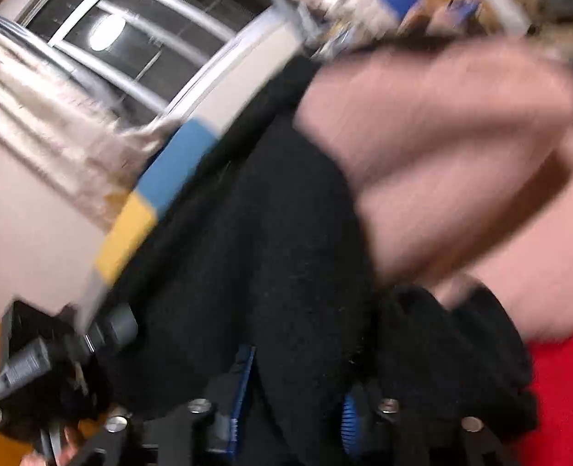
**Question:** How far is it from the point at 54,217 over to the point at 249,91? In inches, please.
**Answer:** 46.9 in.

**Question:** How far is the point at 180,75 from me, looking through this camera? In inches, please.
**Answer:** 49.5 in.

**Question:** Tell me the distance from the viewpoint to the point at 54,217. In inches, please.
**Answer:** 44.5 in.

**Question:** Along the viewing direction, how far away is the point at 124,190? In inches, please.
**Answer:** 44.2 in.

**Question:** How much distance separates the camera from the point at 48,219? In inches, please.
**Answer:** 44.2 in.

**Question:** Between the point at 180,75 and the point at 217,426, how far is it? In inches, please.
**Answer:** 62.4 in.

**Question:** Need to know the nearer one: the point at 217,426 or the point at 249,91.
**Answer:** The point at 217,426.

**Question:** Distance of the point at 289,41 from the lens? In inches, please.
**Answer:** 48.1 in.

